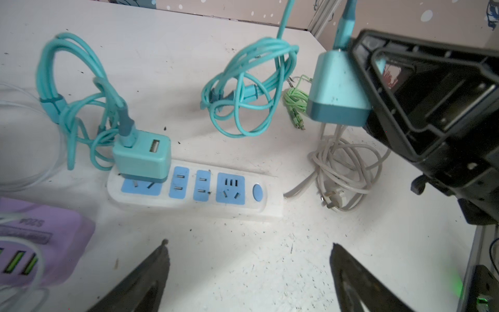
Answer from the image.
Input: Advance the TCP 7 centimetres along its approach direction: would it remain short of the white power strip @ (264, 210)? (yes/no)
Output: Yes
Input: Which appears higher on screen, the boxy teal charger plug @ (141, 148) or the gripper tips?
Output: In the image, the boxy teal charger plug @ (141, 148) appears higher than the gripper tips.
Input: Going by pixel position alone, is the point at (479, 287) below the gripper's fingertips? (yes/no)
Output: Yes.
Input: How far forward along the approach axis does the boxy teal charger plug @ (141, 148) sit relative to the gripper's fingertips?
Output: Roughly 6.7 centimetres ahead of the tips.
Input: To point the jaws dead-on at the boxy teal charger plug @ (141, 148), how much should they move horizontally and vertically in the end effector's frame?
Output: Move the gripper 8.8 centimetres to the left and 2.6 centimetres up.
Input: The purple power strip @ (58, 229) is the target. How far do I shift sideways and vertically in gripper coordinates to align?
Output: The sideways and vertical offset from the gripper's axis to the purple power strip @ (58, 229) is 14.7 centimetres to the left and 2.2 centimetres down.
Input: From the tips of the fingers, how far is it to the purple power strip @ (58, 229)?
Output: Close to 15.2 centimetres.
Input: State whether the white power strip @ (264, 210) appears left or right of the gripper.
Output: Right, that's it.
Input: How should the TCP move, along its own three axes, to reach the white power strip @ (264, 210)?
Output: The hand-frame displacement from the fingertips to the white power strip @ (264, 210) is 1.9 centimetres to the right, 6.2 centimetres down and 9.3 centimetres forward.
